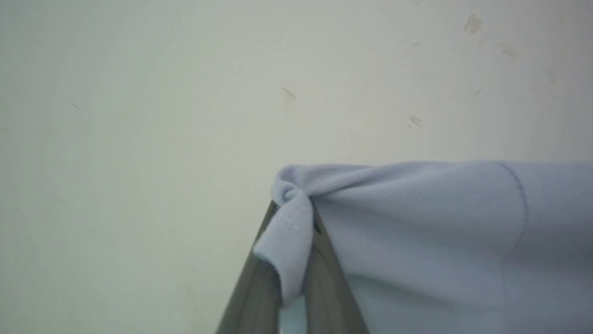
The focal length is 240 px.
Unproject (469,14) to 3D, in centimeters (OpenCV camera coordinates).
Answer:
(17.2, -15.1, 22.6)

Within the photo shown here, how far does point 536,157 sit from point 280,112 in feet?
0.870

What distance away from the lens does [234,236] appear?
281mm

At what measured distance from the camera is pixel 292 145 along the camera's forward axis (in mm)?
230

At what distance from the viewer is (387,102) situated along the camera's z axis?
8.92 inches

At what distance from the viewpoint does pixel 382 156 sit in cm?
23.3

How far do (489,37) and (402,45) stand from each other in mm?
93

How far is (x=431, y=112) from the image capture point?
23.1 centimetres

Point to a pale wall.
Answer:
(135, 115)

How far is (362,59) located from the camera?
0.742 feet

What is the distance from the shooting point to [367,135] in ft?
0.751

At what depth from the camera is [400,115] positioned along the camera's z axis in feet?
0.751

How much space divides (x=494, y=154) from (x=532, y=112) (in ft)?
0.190

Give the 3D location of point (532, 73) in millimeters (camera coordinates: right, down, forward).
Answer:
(240, -95, 229)

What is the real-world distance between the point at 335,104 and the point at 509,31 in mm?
194

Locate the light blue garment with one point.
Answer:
[427,217]
